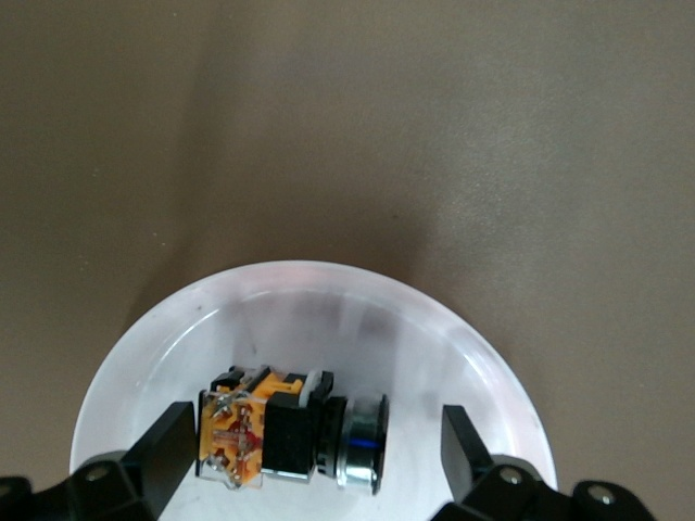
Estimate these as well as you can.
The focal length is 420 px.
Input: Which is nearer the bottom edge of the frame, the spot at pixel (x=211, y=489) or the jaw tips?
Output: The spot at pixel (x=211, y=489) is closer to the bottom edge than the jaw tips.
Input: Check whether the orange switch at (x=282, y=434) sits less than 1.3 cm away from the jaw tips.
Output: no
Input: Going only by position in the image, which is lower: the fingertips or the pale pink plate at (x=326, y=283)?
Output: In the image, the fingertips appear lower than the pale pink plate at (x=326, y=283).
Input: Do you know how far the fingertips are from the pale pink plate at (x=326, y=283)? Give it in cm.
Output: Estimated at 5.2 cm.
